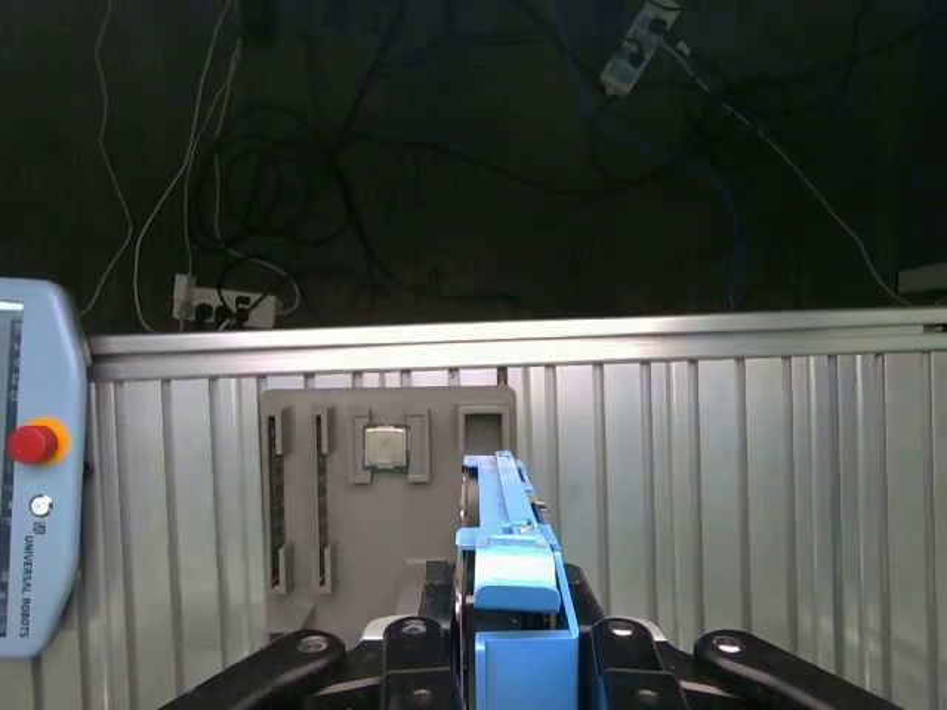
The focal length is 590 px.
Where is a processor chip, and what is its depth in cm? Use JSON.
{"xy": [386, 443], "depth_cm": 46.6}
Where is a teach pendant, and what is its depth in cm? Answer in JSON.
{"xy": [30, 487], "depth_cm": 44.7}
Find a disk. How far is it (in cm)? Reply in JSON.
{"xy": [503, 518], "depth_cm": 15.8}
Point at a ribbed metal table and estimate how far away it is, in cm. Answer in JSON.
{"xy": [740, 487], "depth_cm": 49.3}
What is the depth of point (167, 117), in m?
1.316
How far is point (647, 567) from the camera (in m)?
0.493
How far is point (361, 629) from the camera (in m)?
0.481
